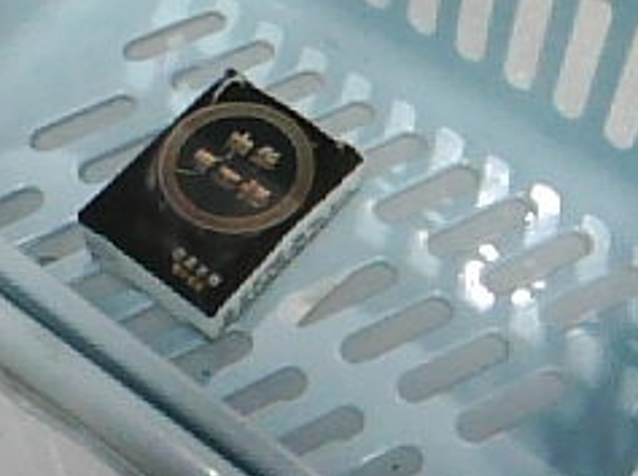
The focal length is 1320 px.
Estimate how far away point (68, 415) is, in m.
0.22
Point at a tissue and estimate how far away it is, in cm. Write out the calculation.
Pixel: (222, 197)
Edge pixels: (138, 288), (295, 114)
Apparent size = √((295 - 138)² + (288 - 114)²) = 234 px
Real size ≈ 7.6 cm
Distance = focal length · real size / apparent size = 1320 · 7.6 / 234 = 42.9 cm
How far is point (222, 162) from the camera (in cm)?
41.7
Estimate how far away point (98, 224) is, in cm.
41.0
